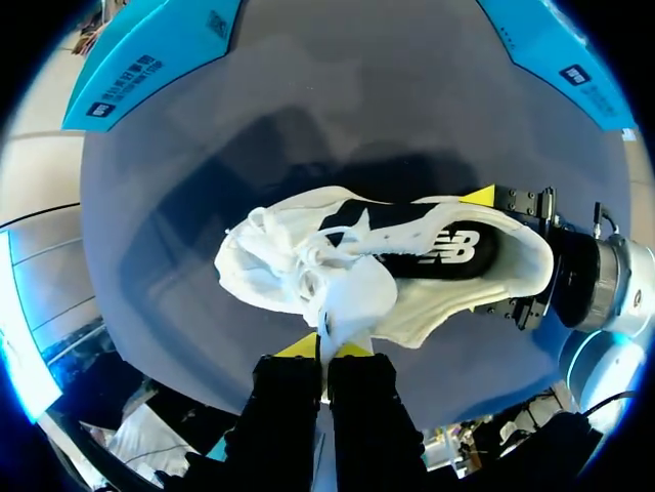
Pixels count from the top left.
Prompt: Please verify whether the lens is less than 10cm from pixel (265, 336). Reply YES or NO.
Response: NO

Prompt: Please verify whether the lens is less than 30cm from pixel (420, 280). Reply YES or NO.
Response: YES

Prompt: Please verify whether the lens is less than 10cm from pixel (366, 195). Reply YES or NO.
Response: NO

Prompt: Please verify whether the lens is less than 12cm from pixel (434, 164). Reply YES or NO.
Response: NO

Prompt: Please verify whether the lens is less than 10cm from pixel (471, 231). Reply YES or NO.
Response: NO

Prompt: Please verify whether the lens is less than 51cm from pixel (236, 383). Reply YES or NO.
Response: YES

